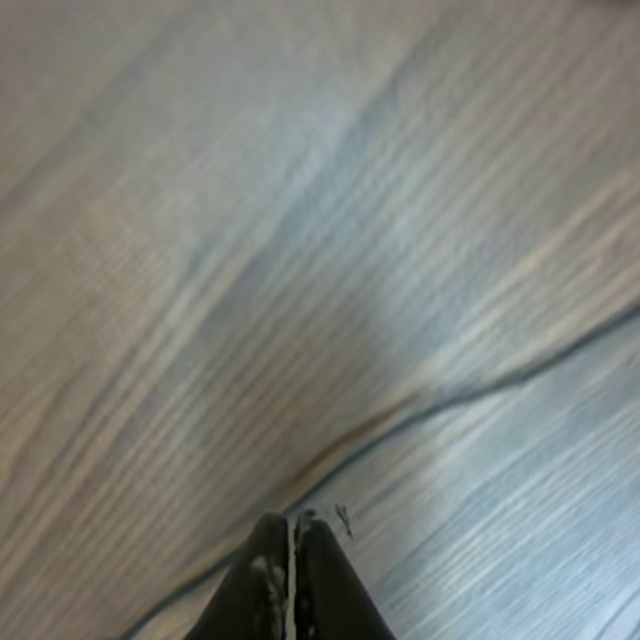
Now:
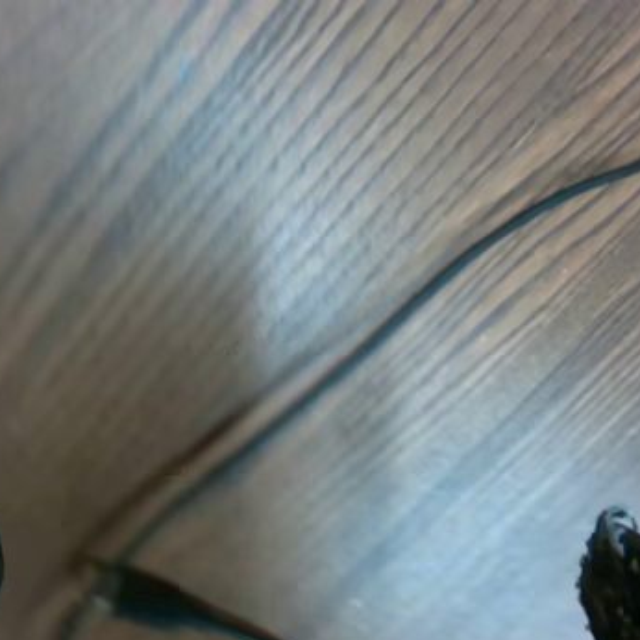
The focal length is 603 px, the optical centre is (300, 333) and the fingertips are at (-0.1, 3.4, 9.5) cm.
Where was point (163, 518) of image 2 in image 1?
[149, 615]
